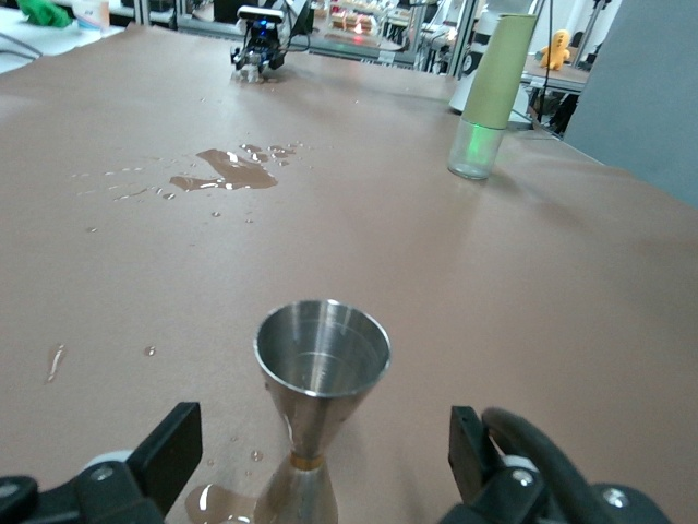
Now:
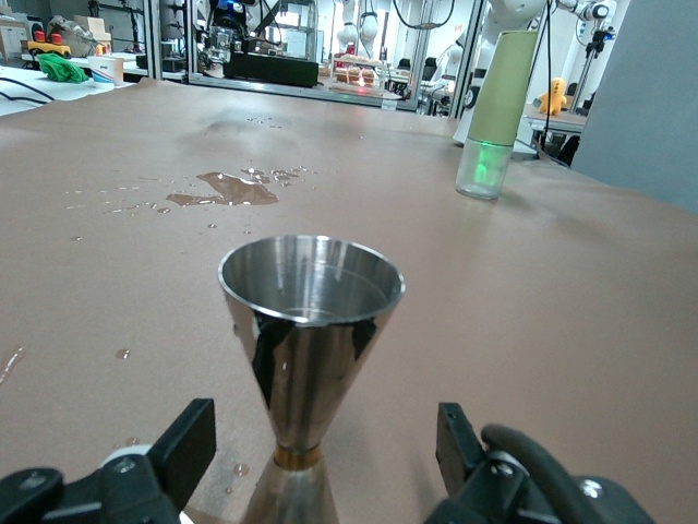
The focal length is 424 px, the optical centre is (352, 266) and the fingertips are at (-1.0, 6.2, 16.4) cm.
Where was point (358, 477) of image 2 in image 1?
[351, 461]
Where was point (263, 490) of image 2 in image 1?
[280, 481]
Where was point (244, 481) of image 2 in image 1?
[260, 466]
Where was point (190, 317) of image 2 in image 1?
[204, 314]
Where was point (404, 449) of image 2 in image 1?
[389, 436]
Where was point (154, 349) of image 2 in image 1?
[176, 346]
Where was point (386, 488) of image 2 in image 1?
[373, 470]
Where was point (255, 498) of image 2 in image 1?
[274, 486]
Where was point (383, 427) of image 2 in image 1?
[372, 417]
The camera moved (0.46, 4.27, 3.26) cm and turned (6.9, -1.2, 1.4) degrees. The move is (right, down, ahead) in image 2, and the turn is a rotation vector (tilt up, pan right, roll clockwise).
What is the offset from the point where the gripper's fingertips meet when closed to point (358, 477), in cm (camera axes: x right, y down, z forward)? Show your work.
In image 1: (351, 461)
Lens distortion: small
Without the rotation = (351, 461) rotated by (-6.9, 1.2, -1.4) degrees = (366, 527)
Disparity in y = 527 - 477 = 50 px
Pixels from centre = 527 - 266 = 261 px
Depth = (focal length * move down - pixels from centre * move ahead) / disparity = (424 * 4.27 - 261 * 3.26) / 50 = (1810.48 - 850.86) / 50 = 959.62 / 50 = 19.2 cm
Right of the camera = (x - centre x) * depth / focal length = (358 - 352) * 19.2 / 424 = 0.3 cm
Down from the camera = (y - centre y) * depth / focal length = (477 - 266) * 19.2 / 424 = 9.6 cm
From the fingertips = (right, down, depth) - fingertips = (0.3, 9.6, 19.2) - (-1.0, 6.2, 16.4) = (1.3, 3.4, 2.8) cm
Between the fingers? no
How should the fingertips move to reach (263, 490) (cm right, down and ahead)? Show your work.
In image 1: (280, 481)
Lens distortion: small
Without the rotation = (280, 481) rotated by (-6.9, 1.2, -1.4) degrees = (290, 551)
Disparity in y = 551 - 490 = 61 px
Pixels from centre = 551 - 266 = 285 px
Depth = (focal length * move down - pixels from centre * move ahead) / disparity = (424 * 4.27 - 285 * 3.26) / 61 = (1810.48 - 929.1) / 61 = 881.38 / 61 = 14.4 cm
Right of the camera = (x - centre x) * depth / focal length = (263 - 352) * 14.4 / 424 = -3.0 cm
Down from the camera = (y - centre y) * depth / focal length = (490 - 266) * 14.4 / 424 = 7.6 cm
From the fingertips = (right, down, depth) - fingertips = (-3.0, 7.6, 14.4) - (-1.0, 6.2, 16.4) = (-2.0, 1.4, -2.0) cm
Between the fingers? maybe
